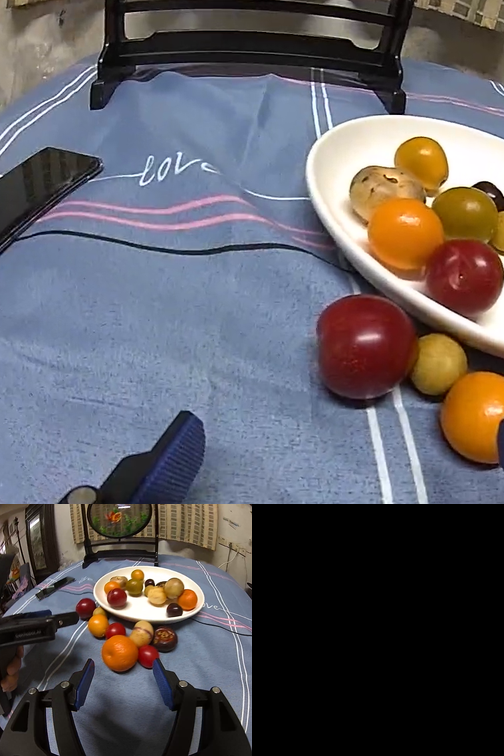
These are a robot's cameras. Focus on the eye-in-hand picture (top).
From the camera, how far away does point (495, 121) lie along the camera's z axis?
0.421 m

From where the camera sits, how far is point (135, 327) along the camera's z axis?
7.07 inches

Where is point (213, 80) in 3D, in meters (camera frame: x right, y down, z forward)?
(-0.053, -0.199, 0.450)

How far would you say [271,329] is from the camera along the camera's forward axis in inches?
7.12

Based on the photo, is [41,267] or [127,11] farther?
[127,11]

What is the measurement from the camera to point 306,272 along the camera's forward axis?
7.77 inches

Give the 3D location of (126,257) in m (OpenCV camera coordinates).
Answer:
(-0.069, 0.001, 0.216)

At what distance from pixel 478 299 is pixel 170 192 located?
19.0 centimetres

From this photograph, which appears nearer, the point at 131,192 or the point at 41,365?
the point at 41,365

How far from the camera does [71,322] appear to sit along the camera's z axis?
18.1cm

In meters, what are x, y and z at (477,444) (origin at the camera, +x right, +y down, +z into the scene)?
(0.079, 0.069, 0.119)

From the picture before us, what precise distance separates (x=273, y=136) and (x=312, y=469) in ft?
0.870

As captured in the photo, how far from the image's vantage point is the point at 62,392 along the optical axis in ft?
0.502

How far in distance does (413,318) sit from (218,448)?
103 millimetres

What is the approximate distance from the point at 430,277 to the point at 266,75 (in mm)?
384

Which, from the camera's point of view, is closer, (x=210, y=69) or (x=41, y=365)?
(x=41, y=365)

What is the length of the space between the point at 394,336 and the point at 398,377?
0.054 feet

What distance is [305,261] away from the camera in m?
0.201

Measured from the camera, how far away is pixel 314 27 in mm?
985

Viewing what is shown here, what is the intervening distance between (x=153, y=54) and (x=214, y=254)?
35.4 centimetres

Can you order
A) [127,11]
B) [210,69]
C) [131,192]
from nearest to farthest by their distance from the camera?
[131,192]
[127,11]
[210,69]

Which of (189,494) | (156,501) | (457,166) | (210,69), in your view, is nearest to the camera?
(156,501)

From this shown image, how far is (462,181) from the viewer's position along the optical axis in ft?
0.951
